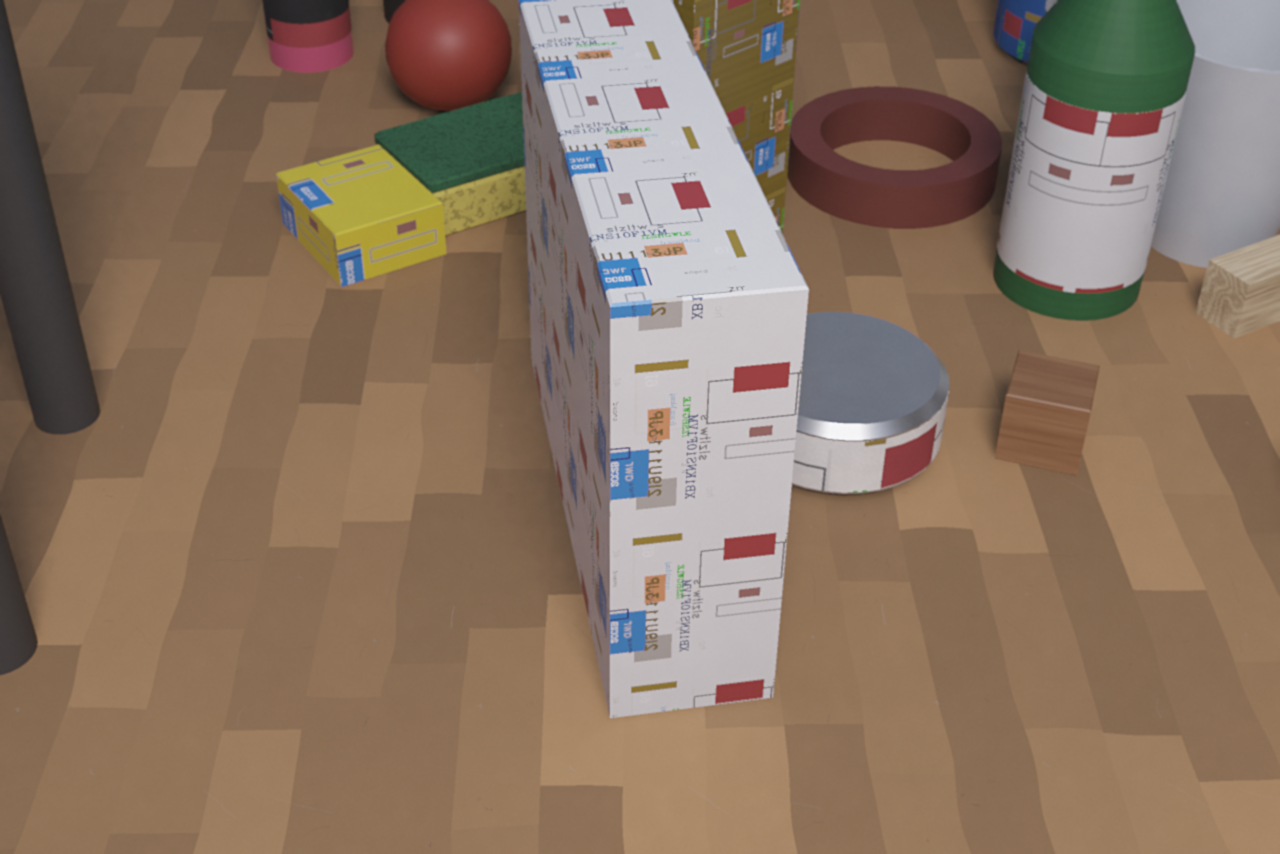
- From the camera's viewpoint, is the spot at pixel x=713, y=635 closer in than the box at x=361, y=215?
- Yes.
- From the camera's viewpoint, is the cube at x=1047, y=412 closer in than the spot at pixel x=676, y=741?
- No.
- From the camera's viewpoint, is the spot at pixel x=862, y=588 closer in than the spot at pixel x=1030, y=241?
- Yes.
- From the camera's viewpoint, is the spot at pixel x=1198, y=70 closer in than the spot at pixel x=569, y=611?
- No.
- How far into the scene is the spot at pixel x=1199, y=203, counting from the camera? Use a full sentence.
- The distance between the camera and the spot at pixel x=1199, y=203 comes out to 76 centimetres.
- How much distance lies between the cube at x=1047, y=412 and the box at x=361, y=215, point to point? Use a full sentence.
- The segment joining the cube at x=1047, y=412 and the box at x=361, y=215 has a length of 32 centimetres.
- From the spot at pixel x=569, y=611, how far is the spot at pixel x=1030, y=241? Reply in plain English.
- Straight-line distance, the spot at pixel x=569, y=611 to the spot at pixel x=1030, y=241: 29 centimetres.
